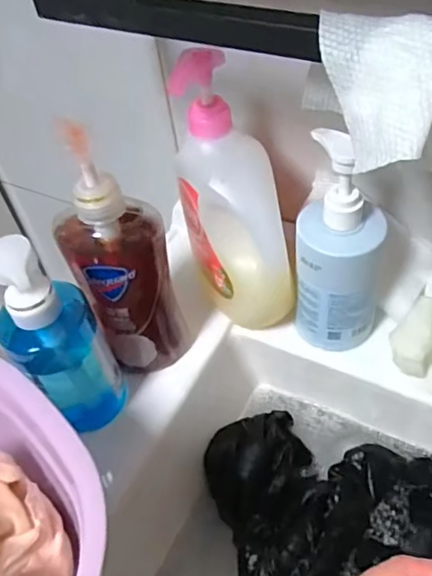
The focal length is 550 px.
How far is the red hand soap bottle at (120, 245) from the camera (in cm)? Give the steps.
Opposite edges: (59, 121), (178, 359)
Physical size ≈ 21.5 cm
Apparent size = sqrt((178 - 59)^2 + (359 - 121)^2) = 266 px
Distance = focal length * physical size / apparent size = 550 * 21.5 / 266 = 44.5 cm
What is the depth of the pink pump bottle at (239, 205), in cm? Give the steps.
Opposite edges: (200, 47), (254, 329)
Physical size ≈ 24.9 cm
Apparent size = sqrt((254 - 200)^2 + (329 - 47)^2) = 287 px
Distance = focal length * physical size / apparent size = 550 * 24.9 / 287 = 47.7 cm
